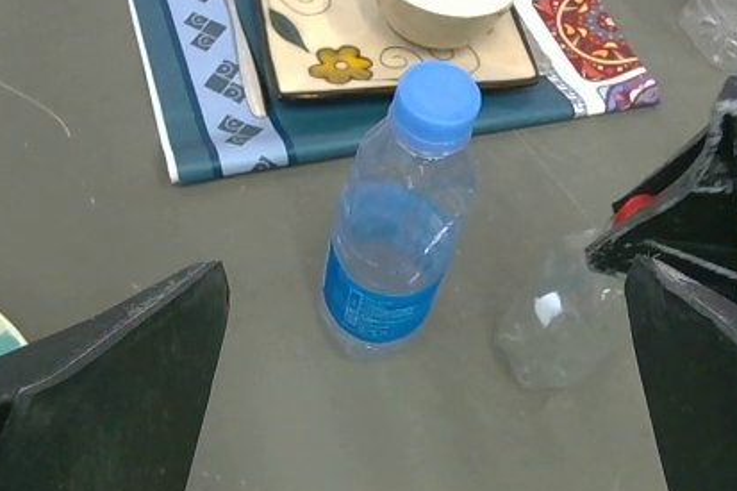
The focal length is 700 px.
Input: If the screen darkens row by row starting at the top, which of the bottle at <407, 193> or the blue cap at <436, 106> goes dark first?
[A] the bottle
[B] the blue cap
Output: [B]
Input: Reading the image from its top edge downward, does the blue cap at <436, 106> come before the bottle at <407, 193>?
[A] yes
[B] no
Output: [A]
